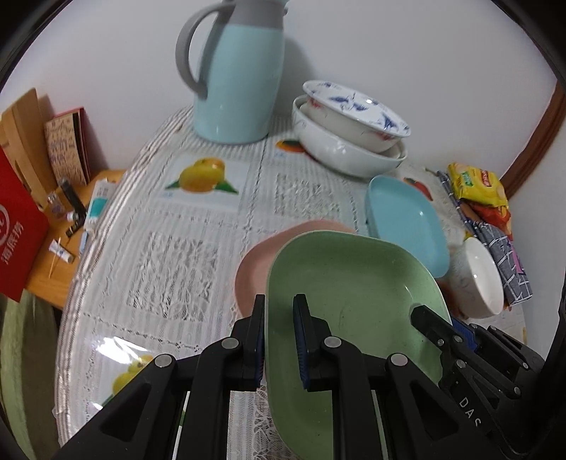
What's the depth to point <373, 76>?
29.1cm or so.
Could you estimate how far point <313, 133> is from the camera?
24.5cm.
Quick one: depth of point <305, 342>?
I'd estimate 7.9cm.
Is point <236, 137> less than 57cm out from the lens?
yep
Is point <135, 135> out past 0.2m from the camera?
yep
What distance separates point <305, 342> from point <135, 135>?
That's roughly 54.5cm.
